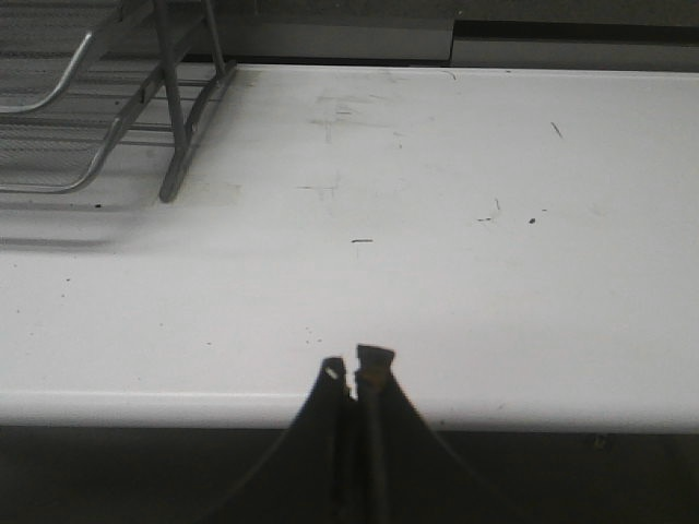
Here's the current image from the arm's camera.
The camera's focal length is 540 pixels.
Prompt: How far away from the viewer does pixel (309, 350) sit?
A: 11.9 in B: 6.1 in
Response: A

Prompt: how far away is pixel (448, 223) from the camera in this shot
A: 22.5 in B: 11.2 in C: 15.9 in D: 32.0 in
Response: C

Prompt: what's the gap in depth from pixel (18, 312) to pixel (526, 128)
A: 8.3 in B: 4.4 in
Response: A

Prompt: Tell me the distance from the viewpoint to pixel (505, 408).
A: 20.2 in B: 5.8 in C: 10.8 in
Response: C

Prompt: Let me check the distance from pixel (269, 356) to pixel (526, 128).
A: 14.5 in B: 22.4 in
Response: A

